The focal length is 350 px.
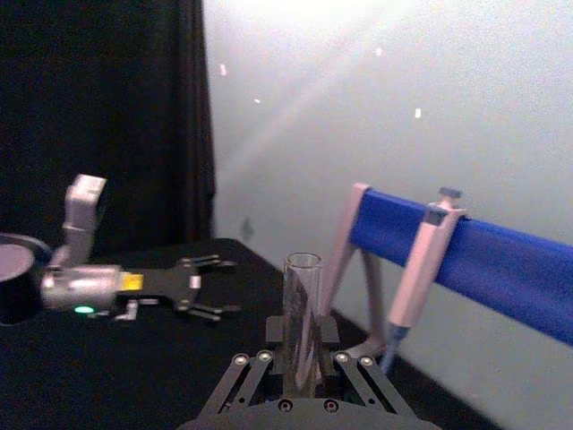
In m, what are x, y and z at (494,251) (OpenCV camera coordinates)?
(0.179, 0.031, 0.297)

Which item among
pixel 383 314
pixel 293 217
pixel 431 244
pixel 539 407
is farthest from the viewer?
pixel 293 217

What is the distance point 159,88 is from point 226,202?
361mm

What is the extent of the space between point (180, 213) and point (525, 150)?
2.979ft

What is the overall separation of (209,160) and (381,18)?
66.2cm

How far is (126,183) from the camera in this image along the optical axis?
0.966 metres

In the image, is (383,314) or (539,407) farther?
(383,314)

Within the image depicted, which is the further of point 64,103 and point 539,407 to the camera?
point 64,103

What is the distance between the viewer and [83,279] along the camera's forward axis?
1.350 feet

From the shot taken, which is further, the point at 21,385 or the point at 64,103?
the point at 64,103

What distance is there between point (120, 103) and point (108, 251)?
15.89 inches

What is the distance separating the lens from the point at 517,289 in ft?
0.918

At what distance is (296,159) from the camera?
0.714 meters

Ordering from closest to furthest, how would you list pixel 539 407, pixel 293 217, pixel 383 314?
pixel 539 407, pixel 383 314, pixel 293 217

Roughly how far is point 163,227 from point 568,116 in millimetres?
969

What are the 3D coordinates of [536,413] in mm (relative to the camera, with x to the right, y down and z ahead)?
(284, 223, 393)

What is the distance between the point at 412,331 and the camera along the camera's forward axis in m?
0.519

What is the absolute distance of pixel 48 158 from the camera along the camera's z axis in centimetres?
85.2

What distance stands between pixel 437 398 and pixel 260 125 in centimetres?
61.9

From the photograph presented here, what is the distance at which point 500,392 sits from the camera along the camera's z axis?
42.3cm

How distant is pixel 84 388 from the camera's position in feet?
1.444

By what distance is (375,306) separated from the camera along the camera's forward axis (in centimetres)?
51.5

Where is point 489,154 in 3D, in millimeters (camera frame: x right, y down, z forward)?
(235, -70, 402)
